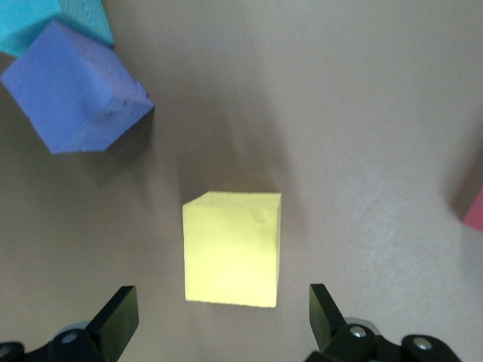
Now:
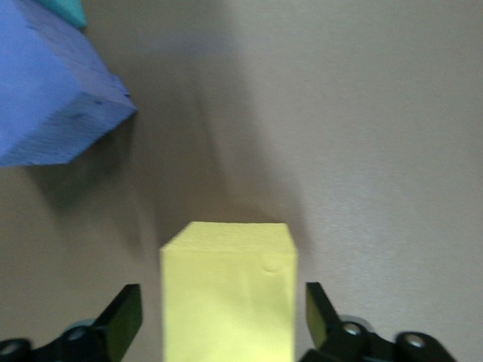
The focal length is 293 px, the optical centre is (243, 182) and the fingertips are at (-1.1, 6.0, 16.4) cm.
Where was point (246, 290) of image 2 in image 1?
[242, 236]
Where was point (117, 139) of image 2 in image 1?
[141, 130]
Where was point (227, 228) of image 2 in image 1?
[232, 194]
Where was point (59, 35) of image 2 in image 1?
[97, 56]
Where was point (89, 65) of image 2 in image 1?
[118, 75]
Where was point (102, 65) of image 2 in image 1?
[127, 74]
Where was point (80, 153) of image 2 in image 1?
[113, 141]
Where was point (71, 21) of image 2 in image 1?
[103, 42]
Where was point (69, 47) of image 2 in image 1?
[103, 63]
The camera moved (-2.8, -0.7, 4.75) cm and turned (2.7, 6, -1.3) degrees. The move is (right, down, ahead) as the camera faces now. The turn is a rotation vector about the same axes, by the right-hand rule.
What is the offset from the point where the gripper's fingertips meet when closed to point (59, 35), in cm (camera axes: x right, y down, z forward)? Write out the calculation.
Match in image 1: (97, 56)
Lens distortion: small
Corrected for the turn = (97, 56) rotated by (-2.7, -6, 1.3) degrees = (63, 61)
Disparity in y = 61 - 35 = 26 px
Pixels from centre = 61 - 182 = -121 px
Depth = (focal length · move down - pixels from centre · move ahead) / disparity = (293 · (-0.7) - (-121) · 4.75) / 26 = (-205.1 - (-574.75)) / 26 = 369.65 / 26 = 14.2 cm
Right of the camera = (x - centre x) · depth / focal length = (59 - 243) · 14.2 / 293 = -8.9 cm
Down from the camera = (y - centre y) · depth / focal length = (35 - 182) · 14.2 / 293 = -7.1 cm
From the fingertips = (right, down, depth) - fingertips = (-8.9, -7.1, 14.2) - (-1.1, 6.0, 16.4) = (-7.8, -13.1, -2.2) cm
Between the fingers? no
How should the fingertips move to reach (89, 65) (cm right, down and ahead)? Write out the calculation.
Match in image 1: (118, 75)
Lens distortion: small
Corrected for the turn = (118, 75) rotated by (-2.7, -6, 1.3) degrees = (85, 82)
Disparity in y = 82 - 65 = 17 px
Pixels from centre = 82 - 182 = -100 px
Depth = (focal length · move down - pixels from centre · move ahead) / disparity = (293 · (-0.7) - (-100) · 4.75) / 17 = (-205.1 - (-475)) / 17 = 269.9 / 17 = 15.9 cm
Right of the camera = (x - centre x) · depth / focal length = (89 - 243) · 15.9 / 293 = -8.4 cm
Down from the camera = (y - centre y) · depth / focal length = (65 - 182) · 15.9 / 293 = -6.3 cm
From the fingertips = (right, down, depth) - fingertips = (-8.4, -6.3, 15.9) - (-1.1, 6.0, 16.4) = (-7.3, -12.3, -0.5) cm
Between the fingers? no
